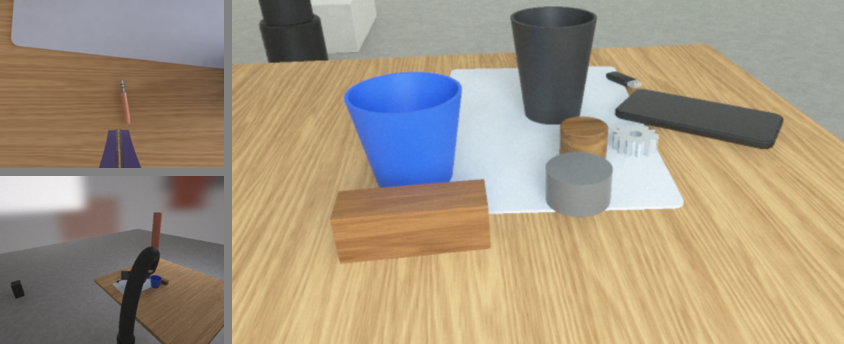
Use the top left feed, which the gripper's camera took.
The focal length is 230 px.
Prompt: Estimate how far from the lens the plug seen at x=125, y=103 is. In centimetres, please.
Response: The camera is 25.3 cm from the plug seen at x=125, y=103.

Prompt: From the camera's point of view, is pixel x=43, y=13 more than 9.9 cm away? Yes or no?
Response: Yes.

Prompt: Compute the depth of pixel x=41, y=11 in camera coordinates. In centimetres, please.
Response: Estimated at 24.2 cm.

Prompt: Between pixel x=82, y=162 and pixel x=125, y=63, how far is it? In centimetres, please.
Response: Around 12.2 cm.

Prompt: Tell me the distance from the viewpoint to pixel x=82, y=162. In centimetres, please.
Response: Depth: 26.1 cm.

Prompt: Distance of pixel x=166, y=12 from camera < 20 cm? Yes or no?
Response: No.

